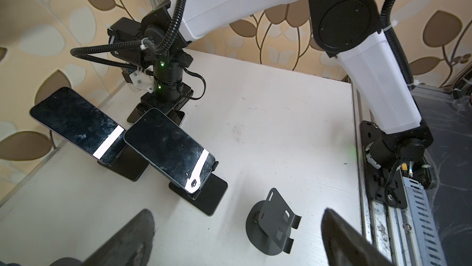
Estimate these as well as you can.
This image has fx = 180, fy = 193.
[INFO] gripper advance to level with the phone stand near (271, 219): 11.9 cm
[INFO] the phone stand near (271, 219) left or right of hand: right
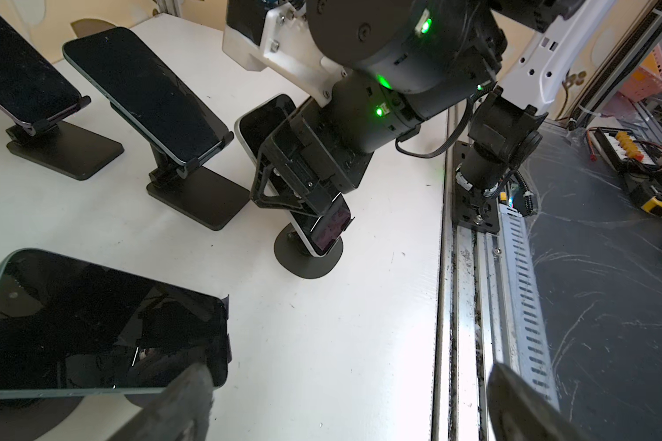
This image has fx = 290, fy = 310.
[INFO] gripper advance to level with the phone stand near (295, 258): 23.7 cm
[INFO] the phone stand near (295, 258) left or right of hand: left
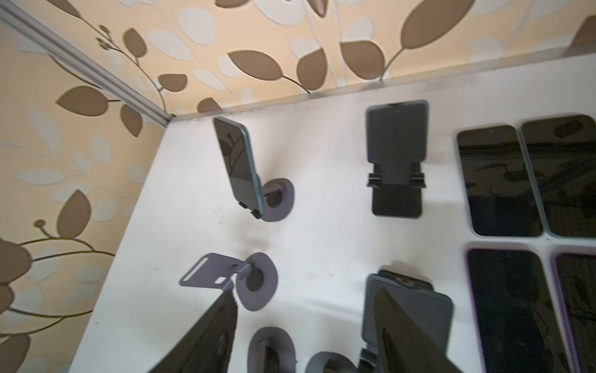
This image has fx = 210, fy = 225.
[INFO] gripper advance to level with the phone stand near (396, 122): 18.6 cm
[INFO] the phone stand near (396, 122) left or right of hand: right
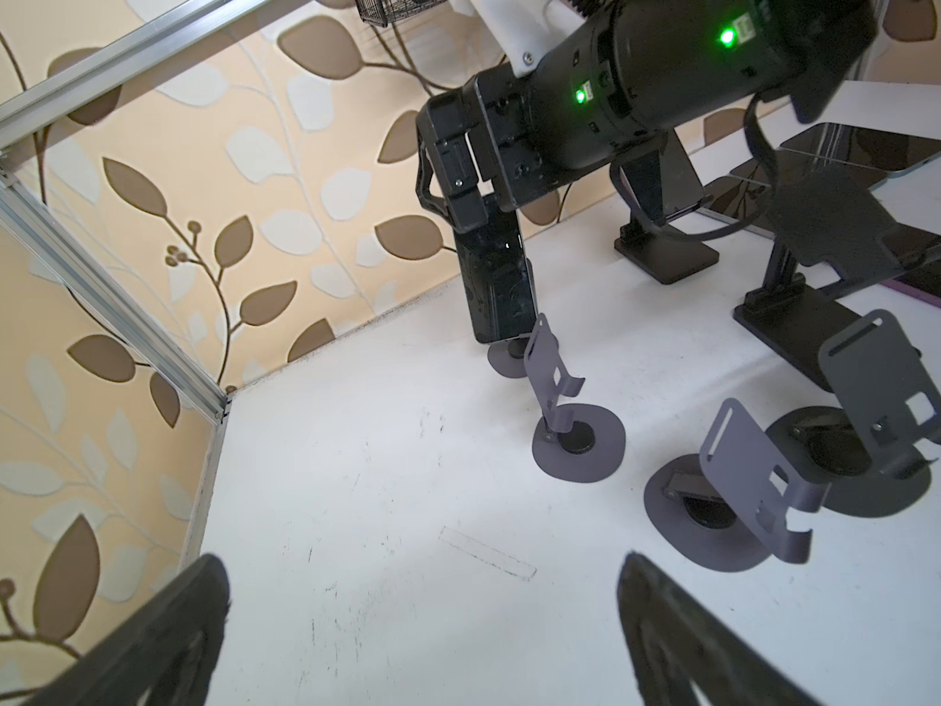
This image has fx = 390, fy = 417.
[INFO] gripper advance to level with the grey stand near (584, 445): 22.8 cm
[INFO] the phone stand near (690, 503) left or right of hand: right
